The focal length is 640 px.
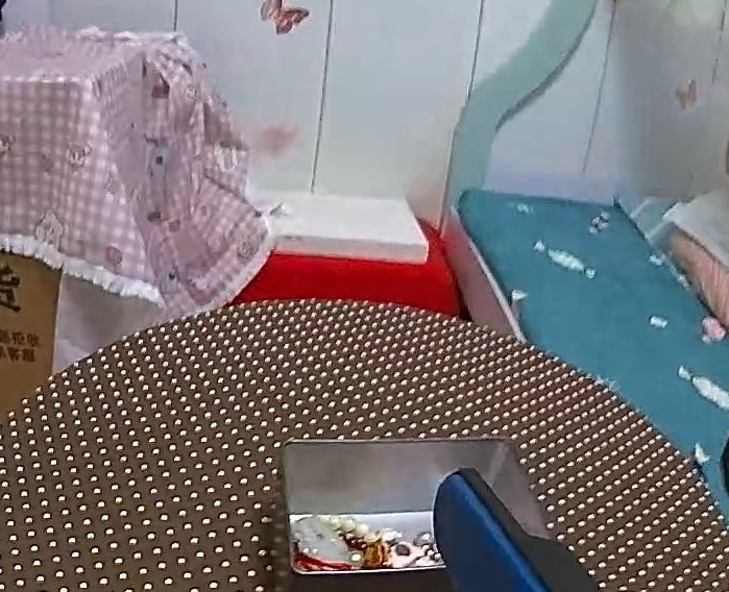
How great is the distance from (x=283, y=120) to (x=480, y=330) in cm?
118.9

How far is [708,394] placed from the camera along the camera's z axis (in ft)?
3.604

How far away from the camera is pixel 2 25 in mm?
1333

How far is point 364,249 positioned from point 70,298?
72.6 centimetres

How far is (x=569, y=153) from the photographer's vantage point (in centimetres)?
176.9

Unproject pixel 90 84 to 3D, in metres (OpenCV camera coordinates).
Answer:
(-0.401, -0.326, 0.870)

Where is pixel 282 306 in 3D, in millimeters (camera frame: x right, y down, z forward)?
(-79, 10, 609)

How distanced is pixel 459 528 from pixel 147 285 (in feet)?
3.036

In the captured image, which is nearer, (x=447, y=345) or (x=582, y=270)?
(x=447, y=345)

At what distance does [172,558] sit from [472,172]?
155.3 centimetres

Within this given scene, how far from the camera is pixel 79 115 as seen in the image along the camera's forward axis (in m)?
0.882

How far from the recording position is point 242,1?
1.486 metres

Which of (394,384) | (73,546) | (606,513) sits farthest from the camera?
(394,384)

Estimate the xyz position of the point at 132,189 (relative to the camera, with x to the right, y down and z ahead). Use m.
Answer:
(-0.421, -0.200, 1.115)

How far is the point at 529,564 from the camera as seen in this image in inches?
3.40

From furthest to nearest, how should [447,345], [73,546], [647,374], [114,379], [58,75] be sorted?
[647,374], [58,75], [447,345], [114,379], [73,546]

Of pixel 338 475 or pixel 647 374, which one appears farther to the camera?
pixel 647 374

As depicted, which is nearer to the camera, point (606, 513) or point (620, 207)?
point (606, 513)

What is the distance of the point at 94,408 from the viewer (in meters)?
0.439

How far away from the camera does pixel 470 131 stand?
1.700 m

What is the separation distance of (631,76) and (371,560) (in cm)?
172.2

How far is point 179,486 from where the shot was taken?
39.2 cm

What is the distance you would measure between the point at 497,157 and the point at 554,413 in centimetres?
132.7
